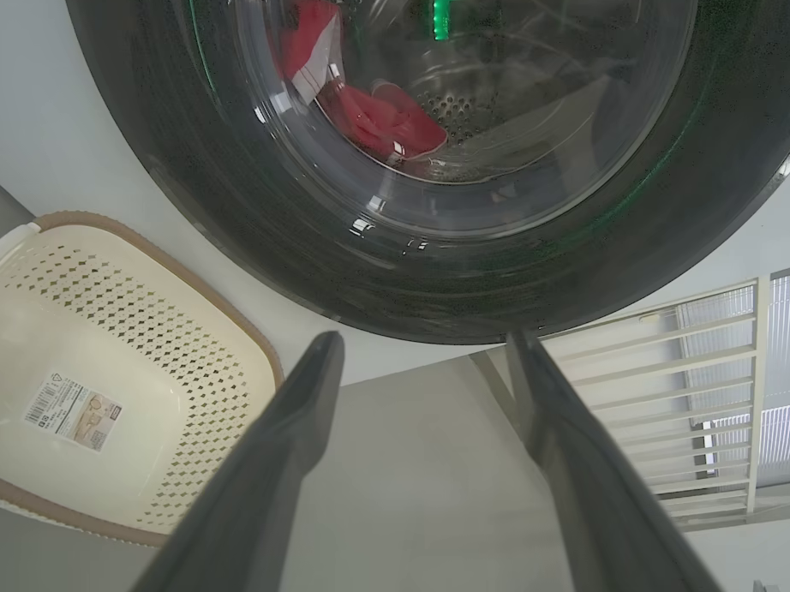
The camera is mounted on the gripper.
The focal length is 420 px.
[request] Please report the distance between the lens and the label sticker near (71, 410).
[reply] 39.6 centimeters
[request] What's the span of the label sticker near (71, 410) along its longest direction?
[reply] 7.7 centimeters
